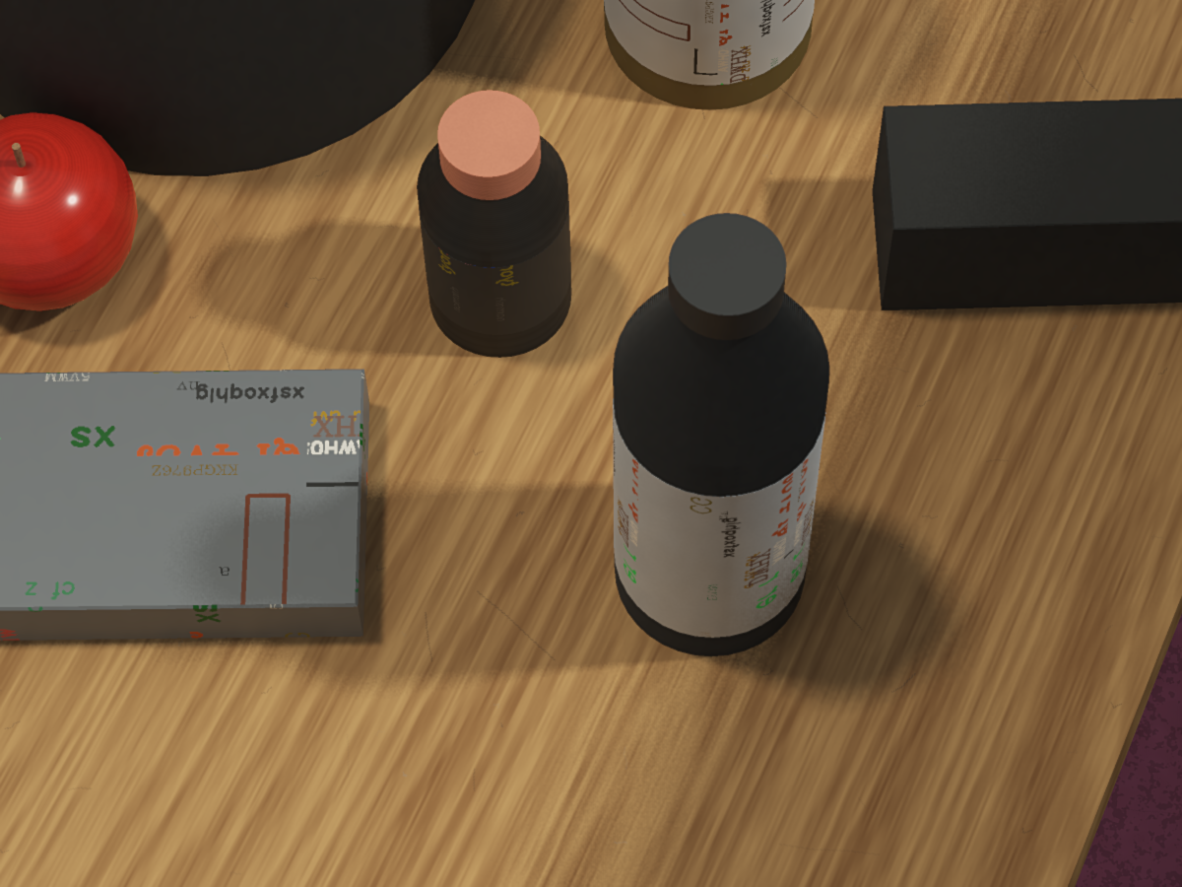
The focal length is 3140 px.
Q: I need to know if the bottle at (717, 443) is closer than 1000 millimetres to the camera. (Y/N)
A: Y
Q: Depth to point (907, 222), please. Give it in millimeters. Tell me briefly.
A: Approximately 961 millimetres.
Q: Looking at this photo, what's the depth of point (828, 337)? Give it in millimeters. Answer in a sentence.
A: It's about 1002 millimetres away.
Q: Tell me the distance between the camera and point (246, 702). Give it in millimeters. Tell me briefly.
A: Estimated at 948 millimetres.
